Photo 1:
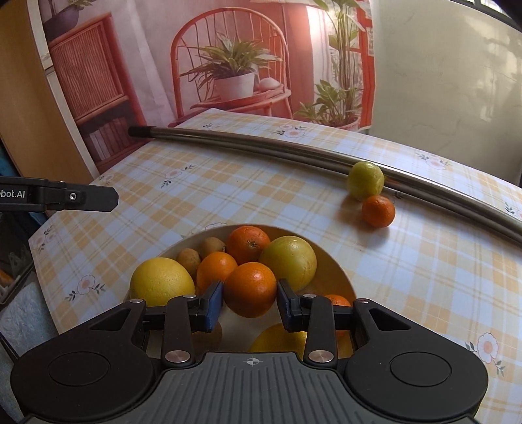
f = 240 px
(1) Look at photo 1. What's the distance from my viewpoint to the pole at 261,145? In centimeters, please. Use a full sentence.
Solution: The scene depth at the pole at 261,145 is 36.5 centimeters.
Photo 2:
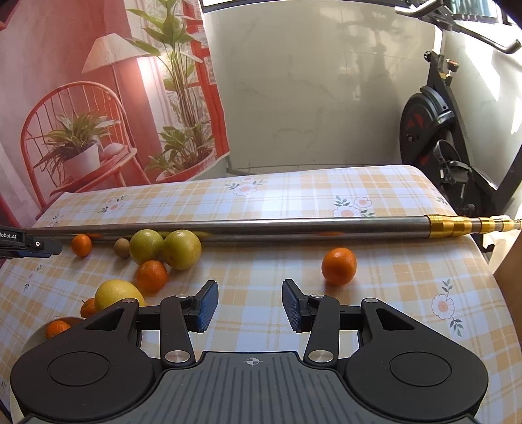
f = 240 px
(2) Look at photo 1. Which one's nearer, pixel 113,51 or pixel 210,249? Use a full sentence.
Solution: Looking at pixel 113,51 and pixel 210,249, what sits nearer the lens is pixel 210,249.
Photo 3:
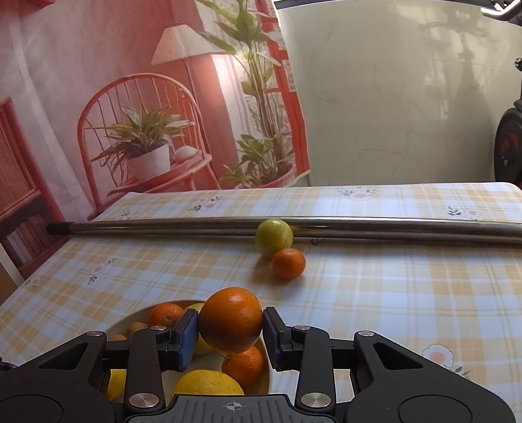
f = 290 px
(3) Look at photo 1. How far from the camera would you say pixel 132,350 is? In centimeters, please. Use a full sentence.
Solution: The camera is separated from pixel 132,350 by 5.6 centimeters.
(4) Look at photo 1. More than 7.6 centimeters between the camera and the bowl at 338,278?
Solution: yes
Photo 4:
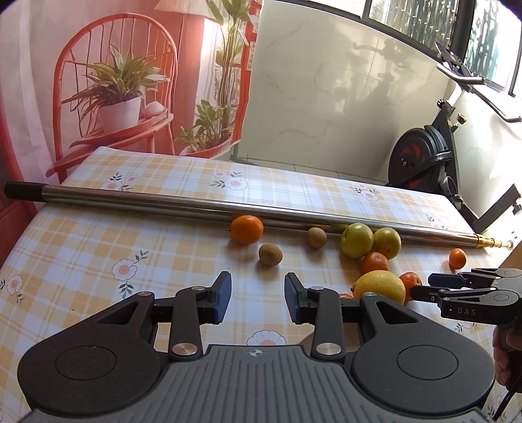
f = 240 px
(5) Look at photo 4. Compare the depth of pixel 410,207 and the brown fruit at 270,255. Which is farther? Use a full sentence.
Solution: Comparing the brown fruit at 270,255 and pixel 410,207, the more distant object is pixel 410,207.
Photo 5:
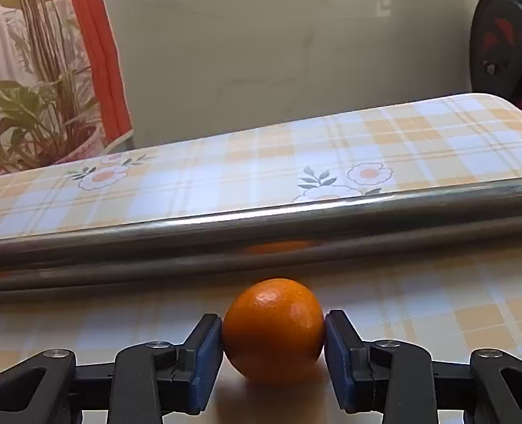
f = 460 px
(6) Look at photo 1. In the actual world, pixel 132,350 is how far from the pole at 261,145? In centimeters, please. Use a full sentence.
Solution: The real-world distance between pixel 132,350 and the pole at 261,145 is approximately 35.3 centimeters.
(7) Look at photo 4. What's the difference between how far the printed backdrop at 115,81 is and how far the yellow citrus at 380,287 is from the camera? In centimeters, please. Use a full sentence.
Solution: The depth gap between the yellow citrus at 380,287 and the farther printed backdrop at 115,81 is 24.2 centimeters.
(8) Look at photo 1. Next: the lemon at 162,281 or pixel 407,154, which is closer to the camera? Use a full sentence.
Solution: In the comparison between the lemon at 162,281 and pixel 407,154, the closer to the camera is the lemon at 162,281.
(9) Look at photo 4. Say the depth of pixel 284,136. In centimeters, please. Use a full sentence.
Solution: From the lens, pixel 284,136 is about 136.7 centimeters away.
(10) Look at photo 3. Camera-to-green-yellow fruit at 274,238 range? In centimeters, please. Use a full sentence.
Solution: The green-yellow fruit at 274,238 sits 33.9 centimeters from the camera.
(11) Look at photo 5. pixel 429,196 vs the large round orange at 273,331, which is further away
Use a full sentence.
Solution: Of the two, pixel 429,196 and the large round orange at 273,331, the farther is pixel 429,196.
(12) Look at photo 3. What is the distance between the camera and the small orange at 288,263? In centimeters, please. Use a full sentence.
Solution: The depth of the small orange at 288,263 is 31.0 centimeters.
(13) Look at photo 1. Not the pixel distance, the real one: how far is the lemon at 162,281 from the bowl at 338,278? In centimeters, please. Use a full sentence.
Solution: Measured in 3D, the distance from the lemon at 162,281 to the bowl at 338,278 is 13.6 centimeters.
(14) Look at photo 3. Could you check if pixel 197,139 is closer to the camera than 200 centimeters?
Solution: yes
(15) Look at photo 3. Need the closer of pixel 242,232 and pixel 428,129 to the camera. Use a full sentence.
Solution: Pixel 242,232 and pixel 428,129 differ in depth, and the closer of them is pixel 242,232.
